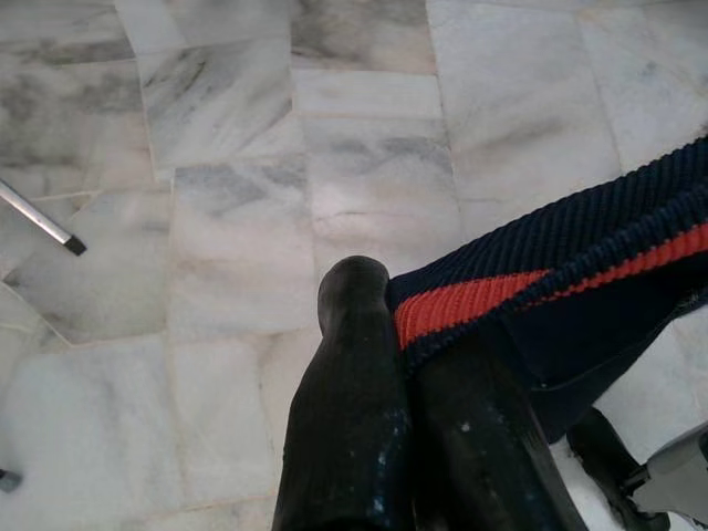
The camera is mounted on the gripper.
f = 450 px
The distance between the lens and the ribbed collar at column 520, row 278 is 63 mm.
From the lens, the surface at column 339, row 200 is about 841 mm away.
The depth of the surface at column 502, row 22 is 975 mm.
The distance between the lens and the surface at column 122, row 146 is 896 mm.
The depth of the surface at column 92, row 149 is 895 mm.
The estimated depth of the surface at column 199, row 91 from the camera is 932 mm.
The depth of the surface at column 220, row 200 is 849 mm.
